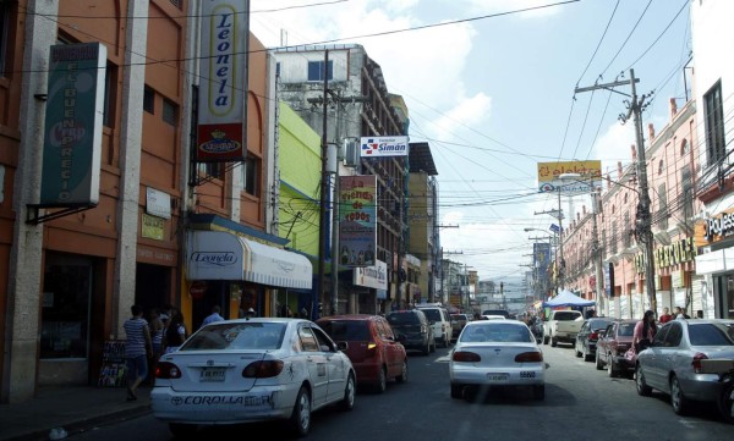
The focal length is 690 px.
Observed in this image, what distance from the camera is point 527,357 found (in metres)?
12.1

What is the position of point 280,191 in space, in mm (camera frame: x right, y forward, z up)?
(-3337, 26688, 1136)

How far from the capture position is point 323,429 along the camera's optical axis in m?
9.38

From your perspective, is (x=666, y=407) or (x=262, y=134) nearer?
(x=666, y=407)

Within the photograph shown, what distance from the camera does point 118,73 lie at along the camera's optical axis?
50.6 feet

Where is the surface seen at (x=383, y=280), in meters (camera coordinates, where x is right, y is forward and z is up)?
(1.08, 44.91, -3.90)

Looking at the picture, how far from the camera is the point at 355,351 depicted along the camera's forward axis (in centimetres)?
1371

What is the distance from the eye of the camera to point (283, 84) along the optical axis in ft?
143

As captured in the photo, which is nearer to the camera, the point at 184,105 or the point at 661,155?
the point at 184,105

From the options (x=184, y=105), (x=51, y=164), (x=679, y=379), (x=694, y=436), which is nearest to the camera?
(x=694, y=436)

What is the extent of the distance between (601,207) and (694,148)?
1013 inches

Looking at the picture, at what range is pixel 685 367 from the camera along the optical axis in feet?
33.9

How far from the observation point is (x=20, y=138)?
12180 millimetres

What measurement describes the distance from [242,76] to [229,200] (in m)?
4.46

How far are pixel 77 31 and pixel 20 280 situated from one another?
17.2 ft

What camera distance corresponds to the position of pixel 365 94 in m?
46.8

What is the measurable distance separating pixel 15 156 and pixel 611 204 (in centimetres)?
4360

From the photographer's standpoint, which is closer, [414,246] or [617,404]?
[617,404]

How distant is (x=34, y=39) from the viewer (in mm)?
12492

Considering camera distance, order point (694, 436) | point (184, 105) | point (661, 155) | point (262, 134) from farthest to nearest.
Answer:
point (661, 155) → point (262, 134) → point (184, 105) → point (694, 436)

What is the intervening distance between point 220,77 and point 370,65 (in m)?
31.0

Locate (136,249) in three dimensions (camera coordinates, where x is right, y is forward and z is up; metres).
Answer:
(-5.31, 15.88, -0.68)

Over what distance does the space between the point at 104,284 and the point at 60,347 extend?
1.55 metres
